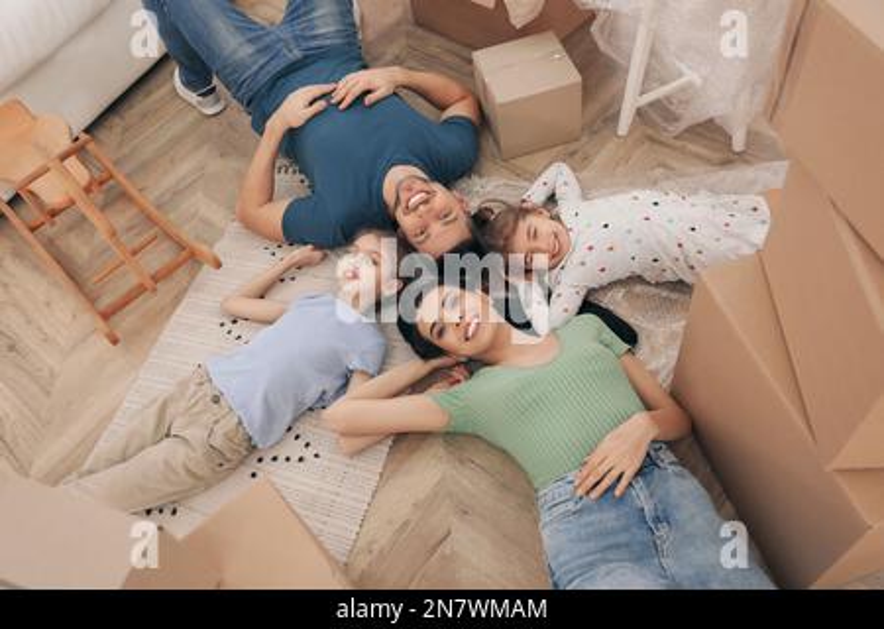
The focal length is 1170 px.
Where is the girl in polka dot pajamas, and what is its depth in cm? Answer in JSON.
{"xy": [615, 238], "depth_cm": 294.2}
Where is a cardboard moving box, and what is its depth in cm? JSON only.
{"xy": [529, 95], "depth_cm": 321.7}
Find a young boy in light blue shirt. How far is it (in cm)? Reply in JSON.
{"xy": [248, 386], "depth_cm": 290.7}
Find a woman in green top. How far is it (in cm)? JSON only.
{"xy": [560, 443], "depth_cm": 265.7}
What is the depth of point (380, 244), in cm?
305.4
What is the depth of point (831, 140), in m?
2.05
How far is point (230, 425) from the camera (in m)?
2.89
